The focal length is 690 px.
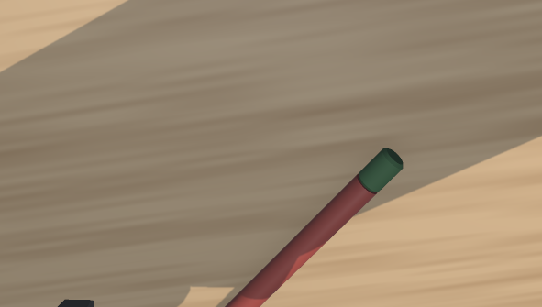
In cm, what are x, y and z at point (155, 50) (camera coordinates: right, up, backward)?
(-3.2, 2.8, -19.3)

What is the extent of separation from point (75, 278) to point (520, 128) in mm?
153

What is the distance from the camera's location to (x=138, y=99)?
201 mm

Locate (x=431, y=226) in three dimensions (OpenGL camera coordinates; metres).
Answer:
(0.052, -0.024, -0.223)

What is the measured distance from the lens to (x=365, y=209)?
22.0cm

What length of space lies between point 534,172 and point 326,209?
6.5cm

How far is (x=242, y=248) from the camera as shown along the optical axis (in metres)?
0.23

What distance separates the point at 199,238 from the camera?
0.746 feet

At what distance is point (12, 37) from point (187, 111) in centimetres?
5.1

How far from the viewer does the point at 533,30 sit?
0.19m

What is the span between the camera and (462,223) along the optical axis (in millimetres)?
222

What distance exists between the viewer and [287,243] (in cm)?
22.8

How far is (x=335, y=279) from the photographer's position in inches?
9.28
